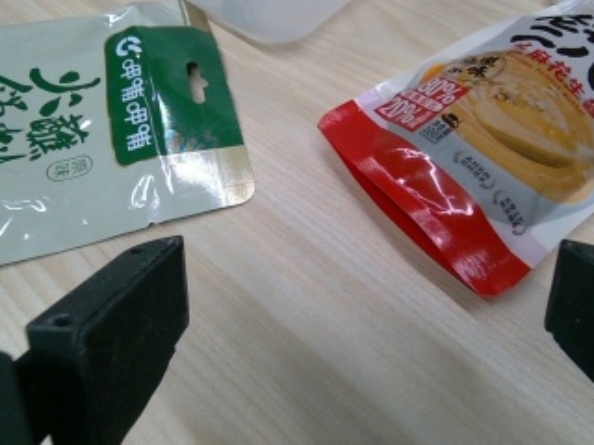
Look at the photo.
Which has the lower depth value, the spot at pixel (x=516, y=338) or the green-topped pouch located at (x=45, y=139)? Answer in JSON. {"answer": "spot at pixel (x=516, y=338)"}
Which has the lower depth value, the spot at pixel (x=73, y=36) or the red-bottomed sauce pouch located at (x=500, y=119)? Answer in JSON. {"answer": "red-bottomed sauce pouch located at (x=500, y=119)"}
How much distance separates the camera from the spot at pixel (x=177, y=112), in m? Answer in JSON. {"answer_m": 0.17}
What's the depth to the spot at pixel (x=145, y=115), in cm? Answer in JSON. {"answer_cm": 17}
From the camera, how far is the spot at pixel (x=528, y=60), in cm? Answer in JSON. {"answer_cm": 15}
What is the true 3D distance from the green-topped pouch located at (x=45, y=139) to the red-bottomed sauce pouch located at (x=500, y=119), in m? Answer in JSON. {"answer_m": 0.18}
